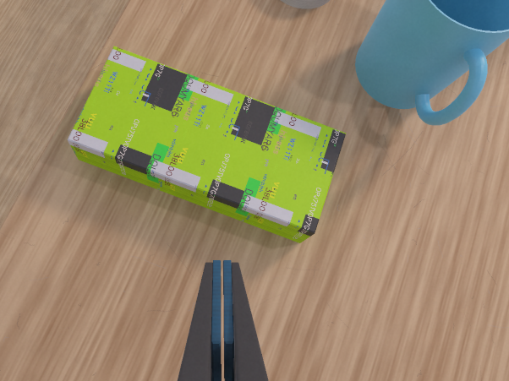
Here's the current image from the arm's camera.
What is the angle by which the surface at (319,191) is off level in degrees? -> 0
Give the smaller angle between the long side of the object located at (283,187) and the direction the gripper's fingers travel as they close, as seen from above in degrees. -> 20
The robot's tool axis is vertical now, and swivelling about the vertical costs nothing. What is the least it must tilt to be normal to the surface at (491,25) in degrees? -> 88
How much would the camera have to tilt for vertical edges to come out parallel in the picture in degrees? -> 71
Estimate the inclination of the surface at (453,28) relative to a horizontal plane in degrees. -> 90
